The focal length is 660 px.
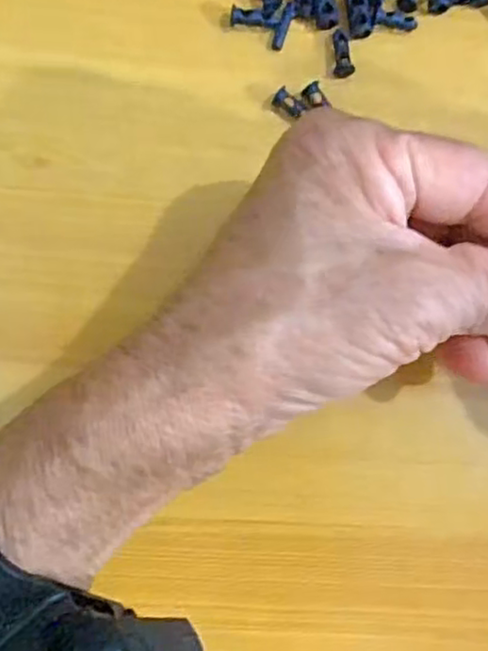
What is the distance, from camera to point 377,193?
16.5cm

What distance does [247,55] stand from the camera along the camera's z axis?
0.767 ft

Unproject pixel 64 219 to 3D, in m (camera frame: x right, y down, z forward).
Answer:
(-0.060, -0.036, 0.223)

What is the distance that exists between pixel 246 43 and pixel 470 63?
3.24 inches

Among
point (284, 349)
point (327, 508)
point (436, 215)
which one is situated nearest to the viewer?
point (284, 349)

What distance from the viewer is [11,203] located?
221 mm

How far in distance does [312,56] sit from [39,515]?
175 mm

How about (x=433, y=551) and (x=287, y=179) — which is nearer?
(x=287, y=179)

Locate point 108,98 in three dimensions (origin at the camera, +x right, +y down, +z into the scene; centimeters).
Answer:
(-4.6, -7.8, 22.9)

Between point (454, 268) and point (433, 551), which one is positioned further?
point (433, 551)

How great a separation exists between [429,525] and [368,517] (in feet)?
0.068

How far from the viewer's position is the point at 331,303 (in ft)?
0.499

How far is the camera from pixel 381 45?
0.775ft

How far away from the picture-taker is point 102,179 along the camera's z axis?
22.5 cm

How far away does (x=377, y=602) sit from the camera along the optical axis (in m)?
0.217

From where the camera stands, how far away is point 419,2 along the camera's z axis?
23.6cm

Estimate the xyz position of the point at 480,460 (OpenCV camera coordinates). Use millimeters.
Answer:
(80, 46, 222)

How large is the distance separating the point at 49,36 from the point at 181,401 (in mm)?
149

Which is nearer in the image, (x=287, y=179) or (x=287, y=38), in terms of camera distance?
(x=287, y=179)

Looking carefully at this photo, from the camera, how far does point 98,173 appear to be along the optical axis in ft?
0.740

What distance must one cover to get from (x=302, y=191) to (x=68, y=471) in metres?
0.087

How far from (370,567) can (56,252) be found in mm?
147

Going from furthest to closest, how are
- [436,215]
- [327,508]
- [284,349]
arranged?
[327,508], [436,215], [284,349]
